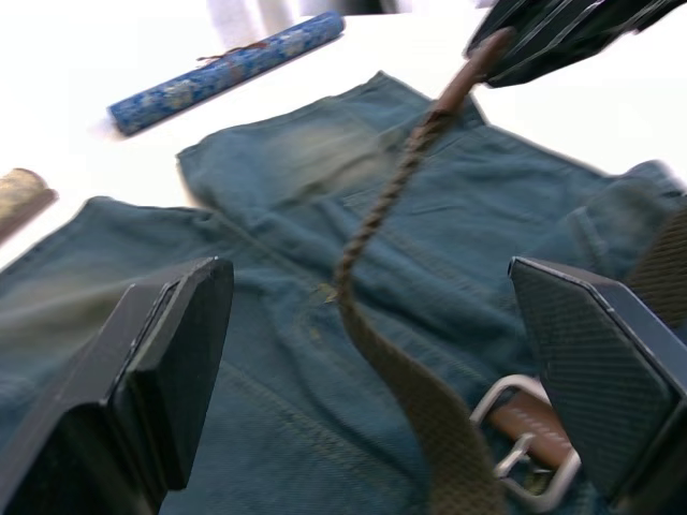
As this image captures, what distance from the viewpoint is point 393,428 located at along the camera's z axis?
203 millimetres

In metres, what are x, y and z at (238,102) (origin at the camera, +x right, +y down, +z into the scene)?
(-0.142, -0.210, 0.575)

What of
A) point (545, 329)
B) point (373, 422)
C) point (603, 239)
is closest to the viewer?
point (545, 329)

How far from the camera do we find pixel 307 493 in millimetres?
195

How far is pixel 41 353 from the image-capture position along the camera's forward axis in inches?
11.48

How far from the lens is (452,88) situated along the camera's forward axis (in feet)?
0.398

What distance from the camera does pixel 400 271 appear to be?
10.92 inches

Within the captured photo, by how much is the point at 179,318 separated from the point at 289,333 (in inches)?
7.84

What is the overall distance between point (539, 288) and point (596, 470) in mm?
35

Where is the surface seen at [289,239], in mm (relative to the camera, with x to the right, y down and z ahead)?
(-40, -12, 319)

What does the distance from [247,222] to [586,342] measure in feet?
0.964

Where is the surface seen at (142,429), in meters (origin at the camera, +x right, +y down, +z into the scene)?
(-0.029, 0.025, 0.061)

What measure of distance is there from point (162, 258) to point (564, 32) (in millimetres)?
315

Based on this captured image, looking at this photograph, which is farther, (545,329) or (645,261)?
(645,261)

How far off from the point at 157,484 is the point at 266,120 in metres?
0.482

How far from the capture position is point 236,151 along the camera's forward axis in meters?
0.444

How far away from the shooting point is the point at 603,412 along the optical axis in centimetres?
6.9

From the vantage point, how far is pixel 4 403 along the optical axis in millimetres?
260

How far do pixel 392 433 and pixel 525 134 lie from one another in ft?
1.022

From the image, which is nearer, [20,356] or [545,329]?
[545,329]

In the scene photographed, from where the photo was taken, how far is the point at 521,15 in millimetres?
127

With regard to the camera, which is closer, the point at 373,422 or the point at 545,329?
the point at 545,329

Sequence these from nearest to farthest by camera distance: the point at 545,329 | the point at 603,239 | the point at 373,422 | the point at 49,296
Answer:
the point at 545,329, the point at 373,422, the point at 603,239, the point at 49,296
